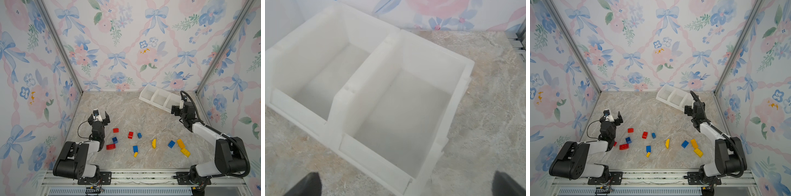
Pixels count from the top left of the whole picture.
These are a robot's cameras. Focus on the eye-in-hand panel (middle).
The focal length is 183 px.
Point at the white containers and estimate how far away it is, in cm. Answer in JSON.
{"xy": [340, 110], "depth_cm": 20.9}
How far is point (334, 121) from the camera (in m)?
0.214
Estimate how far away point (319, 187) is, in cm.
9.3
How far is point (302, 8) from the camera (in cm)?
36.9
